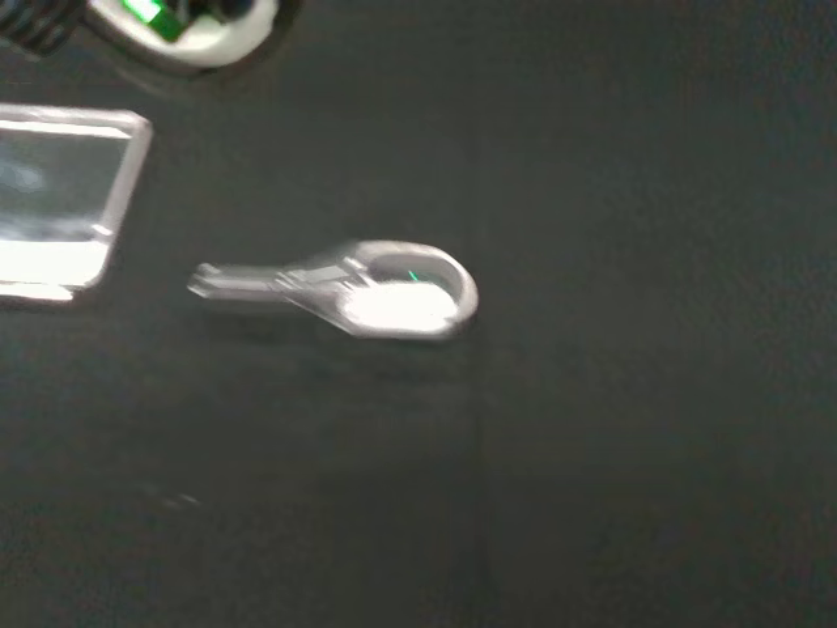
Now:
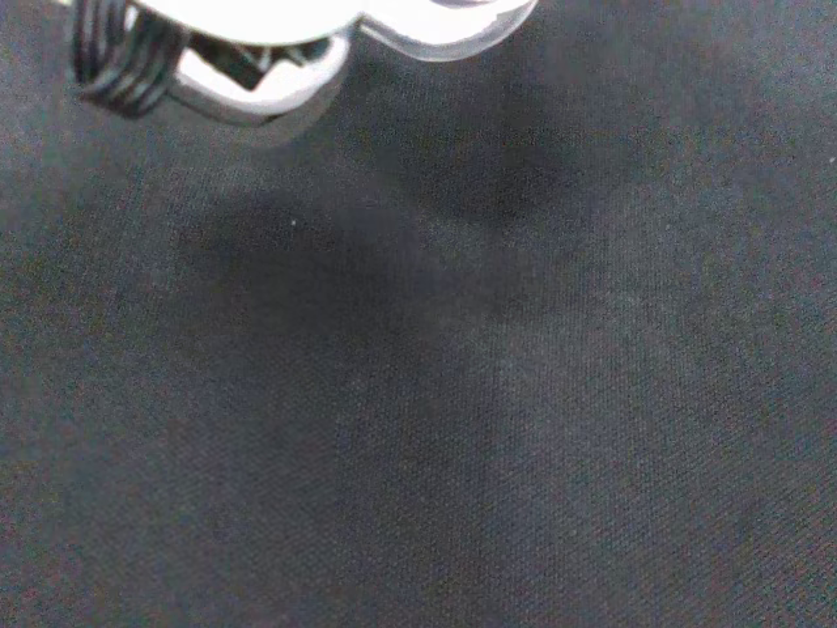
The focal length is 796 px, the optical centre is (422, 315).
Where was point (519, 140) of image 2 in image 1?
[486, 367]
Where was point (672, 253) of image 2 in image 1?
[568, 415]
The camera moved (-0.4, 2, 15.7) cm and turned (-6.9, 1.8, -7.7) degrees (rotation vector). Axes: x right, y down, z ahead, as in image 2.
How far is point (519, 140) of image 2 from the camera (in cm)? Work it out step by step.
Same point in image 1: (486, 367)
Lens distortion: small
Corrected for the turn = (486, 367) rotated by (6.9, -1.8, 7.7) degrees = (460, 278)
Parallax in y = 278 - 140 = 138 px
Pixels from centre = 278 - 315 = -37 px
Depth = (focal length × move down - pixels from centre × move ahead) / parallax = (796 × 2 - (-37) × 15.7) / 138 = (1592 - (-580.9)) / 138 = 2172.9 / 138 = 15.7 cm
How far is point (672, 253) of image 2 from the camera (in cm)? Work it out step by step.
Same point in image 1: (568, 415)
Lens distortion: small
Corrected for the turn = (568, 415) rotated by (6.9, -1.8, 7.7) degrees = (533, 335)
Parallax in x = 533 - 672 = -139 px
Pixels from centre = 533 - 422 = 111 px
Depth = (focal length × move right - pixels from centre × move ahead) / parallax = (796 × (-0.4) - 111 × 15.7) / (-139) = (-318.4 - 1742.7) / (-139) = -2061.1 / (-139) = 14.8 cm
